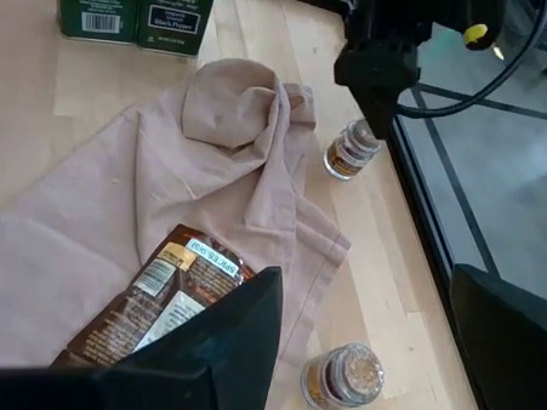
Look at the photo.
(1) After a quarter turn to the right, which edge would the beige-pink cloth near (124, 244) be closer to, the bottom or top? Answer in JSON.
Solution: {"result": "top"}
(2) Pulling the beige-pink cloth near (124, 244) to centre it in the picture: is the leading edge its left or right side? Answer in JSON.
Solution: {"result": "right"}
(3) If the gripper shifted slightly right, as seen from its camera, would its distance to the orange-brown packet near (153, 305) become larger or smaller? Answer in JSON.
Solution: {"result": "larger"}
